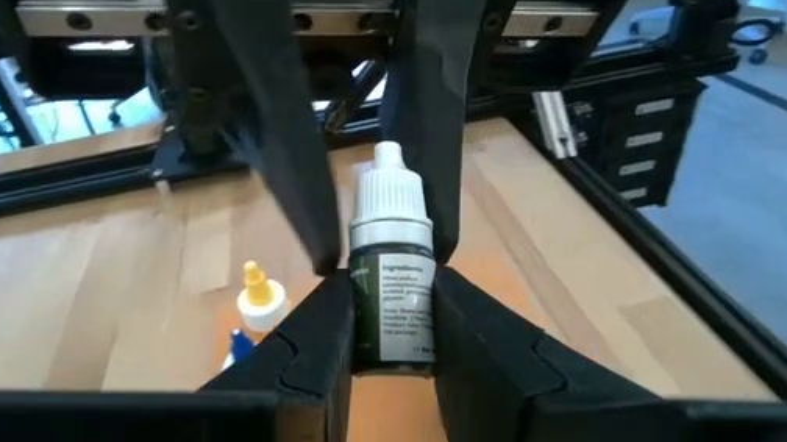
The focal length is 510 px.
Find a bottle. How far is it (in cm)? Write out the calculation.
Pixel: (392, 263)
Edge pixels: (350, 258), (433, 258)
Span in the image = 433 − 350 = 83 px
Real span ≈ 1.6 cm
Distance from the camera = focal length × real span ÷ span in the image = 510 × 1.6 ÷ 83 = 9.8 cm
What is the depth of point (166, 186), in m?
0.57
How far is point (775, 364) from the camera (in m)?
0.31
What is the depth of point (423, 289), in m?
0.10
